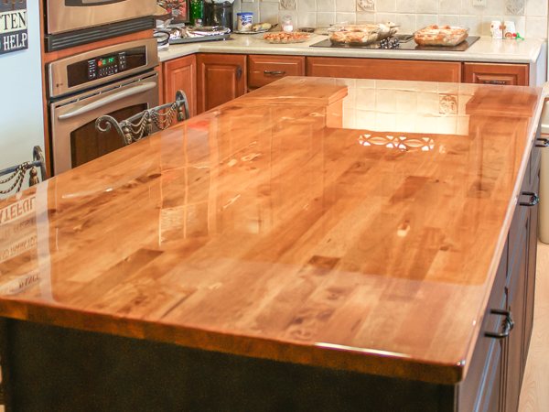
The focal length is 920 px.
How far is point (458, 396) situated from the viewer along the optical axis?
53.7 inches

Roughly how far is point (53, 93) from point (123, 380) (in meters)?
2.17

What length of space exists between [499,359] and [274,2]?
13.1 feet

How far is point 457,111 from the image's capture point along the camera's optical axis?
2973 mm

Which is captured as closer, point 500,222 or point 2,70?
point 500,222

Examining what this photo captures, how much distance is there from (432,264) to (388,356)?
361 millimetres

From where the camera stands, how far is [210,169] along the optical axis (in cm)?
223

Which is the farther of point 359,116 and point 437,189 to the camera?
point 359,116

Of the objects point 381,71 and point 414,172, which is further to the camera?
point 381,71

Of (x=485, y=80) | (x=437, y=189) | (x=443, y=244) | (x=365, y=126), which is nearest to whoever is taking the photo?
(x=443, y=244)

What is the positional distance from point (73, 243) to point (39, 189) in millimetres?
440

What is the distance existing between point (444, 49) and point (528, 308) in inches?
77.6

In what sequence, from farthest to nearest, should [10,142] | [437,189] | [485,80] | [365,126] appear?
[485,80] → [10,142] → [365,126] → [437,189]

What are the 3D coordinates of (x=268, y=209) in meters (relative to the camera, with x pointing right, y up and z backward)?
(-0.01, -0.01, -1.90)

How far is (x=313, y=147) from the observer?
8.06ft

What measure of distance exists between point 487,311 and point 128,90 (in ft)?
8.70

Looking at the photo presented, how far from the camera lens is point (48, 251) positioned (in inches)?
65.0

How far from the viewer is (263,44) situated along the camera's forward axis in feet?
17.0

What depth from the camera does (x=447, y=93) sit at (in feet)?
11.0

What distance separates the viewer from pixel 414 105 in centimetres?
312

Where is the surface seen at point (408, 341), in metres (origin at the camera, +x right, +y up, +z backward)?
(0.19, -0.19, -1.28)

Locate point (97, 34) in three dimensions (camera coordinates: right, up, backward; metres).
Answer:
(-0.72, 0.70, -3.75)

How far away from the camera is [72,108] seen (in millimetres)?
3609
